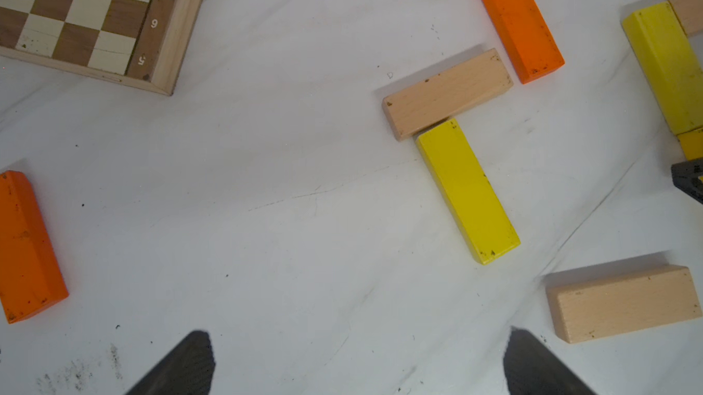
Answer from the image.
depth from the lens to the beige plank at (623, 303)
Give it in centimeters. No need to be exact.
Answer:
22 cm.
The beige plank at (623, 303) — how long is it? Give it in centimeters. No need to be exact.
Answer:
9 cm.
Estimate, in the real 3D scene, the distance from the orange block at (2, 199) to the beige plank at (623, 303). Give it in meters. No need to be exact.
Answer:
0.40 m.
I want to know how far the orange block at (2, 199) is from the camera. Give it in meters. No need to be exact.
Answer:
0.23 m.
